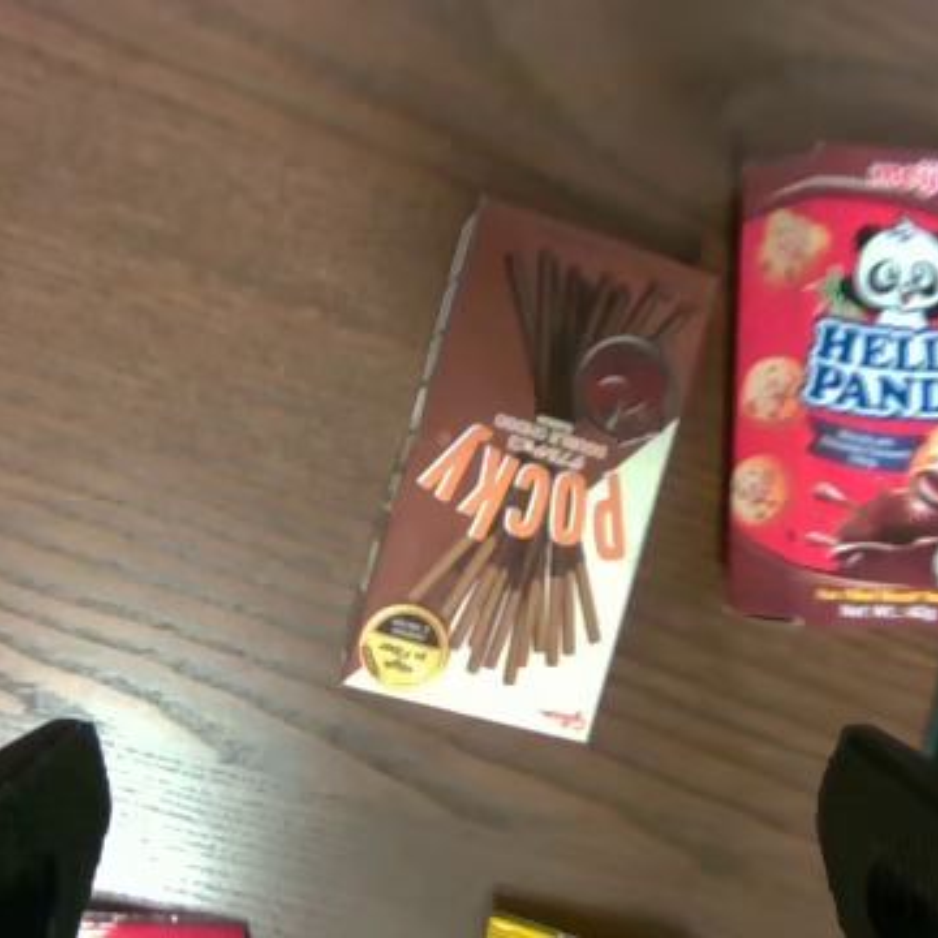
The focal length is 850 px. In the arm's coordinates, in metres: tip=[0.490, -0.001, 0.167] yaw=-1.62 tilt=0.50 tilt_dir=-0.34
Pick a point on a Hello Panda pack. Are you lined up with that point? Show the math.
Hello Panda pack: pixel (863, 334)
Spot straight below the gripper: (373, 598)
Gap right in the picture ≈ 0.141 m
Gap up in the picture ≈ 0.077 m
Picture right, in the arm's axes = (cos(yaw), sin(yaw)) = (cos(-1.62), sin(-1.62)) = (-0.049, -0.999)
Picture up, in the arm's axes = (-sin(yaw), cos(yaw)) = (0.999, -0.049)
Move = gap right × picture right + gap up × picture up = 0.141 × (-0.049, -0.999) + 0.077 × (0.999, -0.049) = (0.070, -0.145) m
Goal = tip + move = (0.490, -0.001) + (0.070, -0.145) = (0.560, -0.146) m
Distance to move = √(0.070² + (-0.145)²) = 0.161 m
Lined up (within 0.02 m)? 0.161 ≥ 0.02, so no
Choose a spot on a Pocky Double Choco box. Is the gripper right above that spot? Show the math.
Pocky Double Choco box: pixel (564, 347)
Spot straight below the gripper: (373, 598)
Gap right in the picture ≈ 0.055 m
Gap up in the picture ≈ 0.074 m
Picture right, in the arm's axes = (cos(yaw), sin(yaw)) = (cos(-1.62), sin(-1.62)) = (-0.049, -0.999)
Picture up, in the arm's axes = (-sin(yaw), cos(yaw)) = (0.999, -0.049)
Move = gap right × picture right + gap up × picture up = 0.055 × (-0.049, -0.999) + 0.074 × (0.999, -0.049) = (0.071, -0.059) m
Goal = tip + move = (0.490, -0.001) + (0.071, -0.059) = (0.561, -0.060) m
Distance to move = √(0.071² + (-0.059)²) = 0.092 m
Lined up (within 0.02 m)? 0.092 ≥ 0.02, so no
